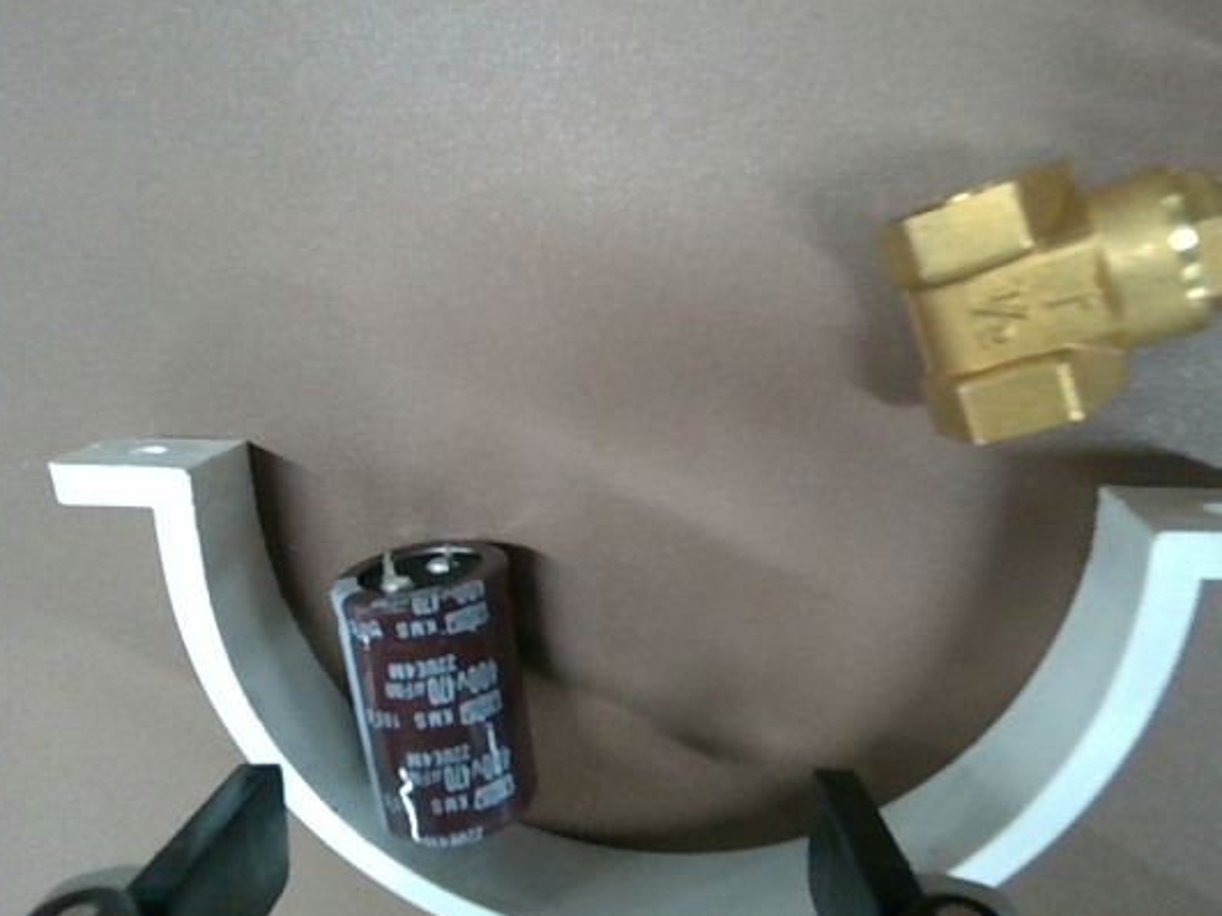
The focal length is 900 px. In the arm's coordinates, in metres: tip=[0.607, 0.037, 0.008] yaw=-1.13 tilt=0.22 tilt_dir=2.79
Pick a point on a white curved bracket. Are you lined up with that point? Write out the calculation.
White curved bracket: pixel (553, 896)
Where the gripper would land: (562, 775)
Gap right in the picture: about 0.000 m
Gap up in the picture: about -0.016 m
Picture right, in the arm's axes = (cos(yaw), sin(yaw)) = (cos(-1.13), sin(-1.13)) = (0.427, -0.904)
Picture up, in the arm's axes = (-sin(yaw), cos(yaw)) = (0.904, 0.427)
Move = gap right * picture right + gap up * picture up = 0.000 * (0.427, -0.904) + (-0.016) * (0.904, 0.427) = (-0.014, -0.007) m
Target = tip + move = (0.607, 0.037) + (-0.014, -0.007) = (0.593, 0.030) m
Distance to move = sqrt((-0.014)^2 + (-0.007)^2) = 0.016 m
Lined up (within 0.02 m)? 0.016 < 0.02, so yes
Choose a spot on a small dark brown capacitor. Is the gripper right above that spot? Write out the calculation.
Small dark brown capacitor: pixel (424, 613)
Where the gripper would land: (562, 775)
Gap right in the picture: about -0.015 m
Gap up in the picture: about 0.046 m
Picture right, in the arm's axes = (cos(yaw), sin(yaw)) = (cos(-1.13), sin(-1.13)) = (0.427, -0.904)
Picture up, in the arm's axes = (-sin(yaw), cos(yaw)) = (0.904, 0.427)
Move = gap right * picture right + gap up * picture up = -0.015 * (0.427, -0.904) + 0.046 * (0.904, 0.427) = (0.035, 0.033) m
Target = tip + move = (0.607, 0.037) + (0.035, 0.033) = (0.642, 0.070) m
Distance to move = sqrt(0.035^2 + 0.033^2) = 0.048 m
Lined up (within 0.02 m)? 0.048 >= 0.02, so no
